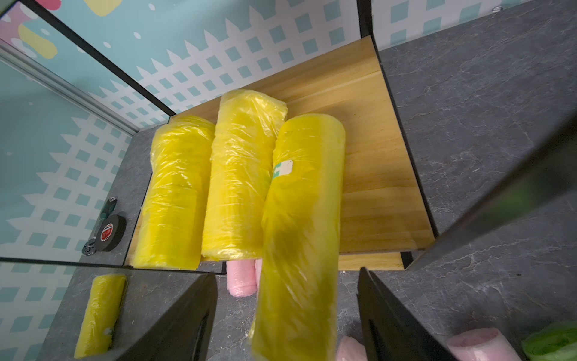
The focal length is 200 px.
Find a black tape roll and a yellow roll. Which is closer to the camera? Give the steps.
Black tape roll: at (109, 236), depth: about 52.0 cm
Yellow roll: at (295, 324), depth: about 9.3 cm
Compare the depths: 9.3 < 52.0
Closer to the camera: yellow roll
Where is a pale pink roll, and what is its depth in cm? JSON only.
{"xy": [481, 344], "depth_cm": 17.8}
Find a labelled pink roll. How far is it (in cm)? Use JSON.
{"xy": [353, 350], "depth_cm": 22.2}
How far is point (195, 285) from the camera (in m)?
0.08
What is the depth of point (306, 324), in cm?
9.3
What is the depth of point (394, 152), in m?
0.15
